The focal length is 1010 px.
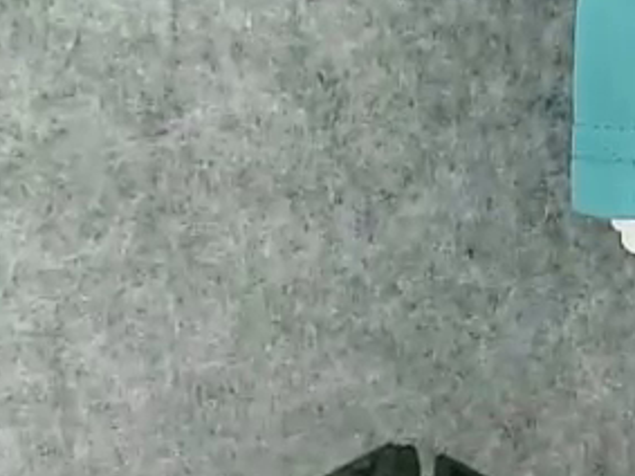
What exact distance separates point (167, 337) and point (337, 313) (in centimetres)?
4.1

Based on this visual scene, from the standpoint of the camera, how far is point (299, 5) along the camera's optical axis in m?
0.232

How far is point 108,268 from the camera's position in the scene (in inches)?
9.75

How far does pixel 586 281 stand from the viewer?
0.235 meters

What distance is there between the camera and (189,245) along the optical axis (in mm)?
245

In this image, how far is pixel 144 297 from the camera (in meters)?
0.248

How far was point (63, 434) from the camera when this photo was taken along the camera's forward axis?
25.6 centimetres

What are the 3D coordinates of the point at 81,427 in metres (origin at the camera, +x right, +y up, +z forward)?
(-0.056, -0.046, 0.255)

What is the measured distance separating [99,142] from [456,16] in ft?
0.280

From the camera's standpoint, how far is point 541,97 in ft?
0.751

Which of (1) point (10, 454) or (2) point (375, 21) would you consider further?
(1) point (10, 454)

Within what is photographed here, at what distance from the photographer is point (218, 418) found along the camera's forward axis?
251mm

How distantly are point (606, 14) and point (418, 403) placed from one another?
10.7 cm

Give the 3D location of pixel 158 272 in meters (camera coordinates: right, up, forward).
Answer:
(-0.037, -0.008, 0.246)

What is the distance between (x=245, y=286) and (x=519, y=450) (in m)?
0.078

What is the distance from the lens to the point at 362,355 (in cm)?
24.4

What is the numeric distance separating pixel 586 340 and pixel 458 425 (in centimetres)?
3.8

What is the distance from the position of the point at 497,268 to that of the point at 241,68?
7.4 cm

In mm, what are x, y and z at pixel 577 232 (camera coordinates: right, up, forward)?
(61, 2, 233)
